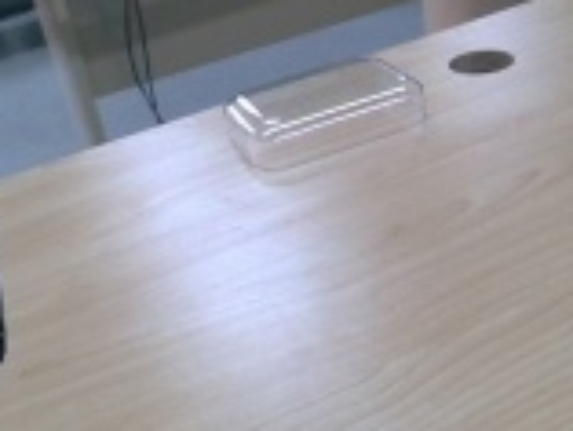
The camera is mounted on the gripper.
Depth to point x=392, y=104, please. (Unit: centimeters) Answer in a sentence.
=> Point x=392, y=104 sits 56.3 centimeters from the camera.
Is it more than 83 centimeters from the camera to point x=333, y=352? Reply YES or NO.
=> NO
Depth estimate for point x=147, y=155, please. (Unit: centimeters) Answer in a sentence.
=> Seen from the camera, point x=147, y=155 lies at a depth of 58.4 centimeters.
